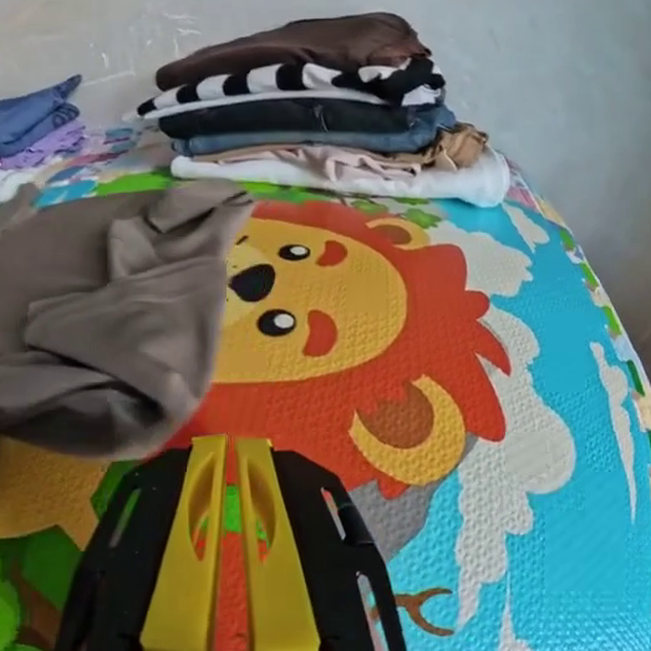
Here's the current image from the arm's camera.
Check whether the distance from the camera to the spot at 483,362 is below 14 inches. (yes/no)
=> Yes
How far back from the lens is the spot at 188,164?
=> 18.1 inches or so.
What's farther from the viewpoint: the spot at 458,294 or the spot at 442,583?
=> The spot at 458,294.
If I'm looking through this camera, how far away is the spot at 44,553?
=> Maybe 5.1 inches.
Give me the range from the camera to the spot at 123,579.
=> It's 1.9 inches away.
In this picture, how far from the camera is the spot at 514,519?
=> 7.1 inches from the camera.
